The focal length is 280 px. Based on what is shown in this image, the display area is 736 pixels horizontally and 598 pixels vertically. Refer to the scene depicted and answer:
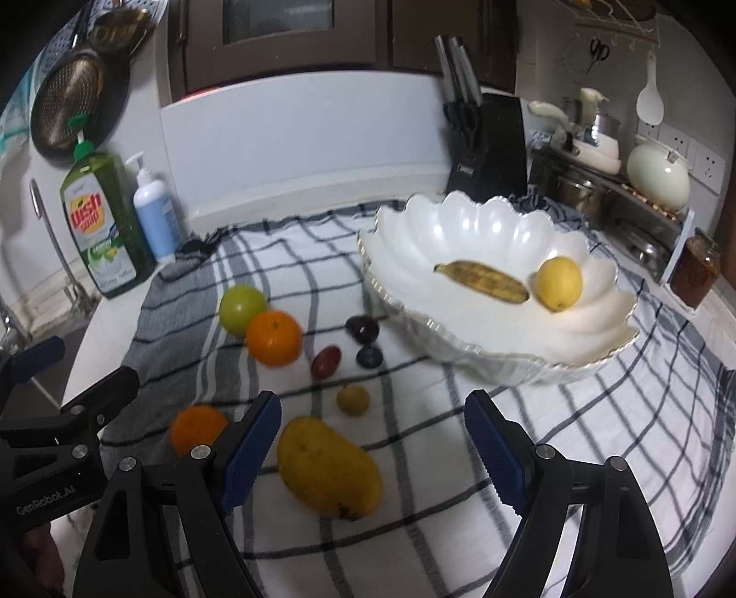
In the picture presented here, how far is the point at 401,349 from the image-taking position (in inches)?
9.53

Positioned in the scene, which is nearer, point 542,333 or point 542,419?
point 542,419

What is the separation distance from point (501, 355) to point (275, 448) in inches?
6.30

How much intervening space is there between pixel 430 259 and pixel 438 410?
0.611 feet

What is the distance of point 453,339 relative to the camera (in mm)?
162

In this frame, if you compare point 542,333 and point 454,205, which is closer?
point 542,333

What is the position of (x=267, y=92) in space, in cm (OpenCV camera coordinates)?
(-16.2, -34.8, 31.6)

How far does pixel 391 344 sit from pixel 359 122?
0.397 meters

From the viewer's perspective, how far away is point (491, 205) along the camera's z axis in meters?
0.336

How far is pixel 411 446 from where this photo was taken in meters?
0.179

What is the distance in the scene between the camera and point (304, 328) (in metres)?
0.261

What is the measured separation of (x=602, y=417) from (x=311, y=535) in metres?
0.248

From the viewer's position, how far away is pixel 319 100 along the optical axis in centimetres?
35.7

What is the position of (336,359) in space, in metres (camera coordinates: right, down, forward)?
(-0.028, 0.034, 0.221)

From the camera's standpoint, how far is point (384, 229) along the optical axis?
11.40 inches

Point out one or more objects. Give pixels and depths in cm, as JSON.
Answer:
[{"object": "banana", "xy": [483, 282], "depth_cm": 26.9}]

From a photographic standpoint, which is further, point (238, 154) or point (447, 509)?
point (238, 154)

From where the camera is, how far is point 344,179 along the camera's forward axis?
46.0 cm
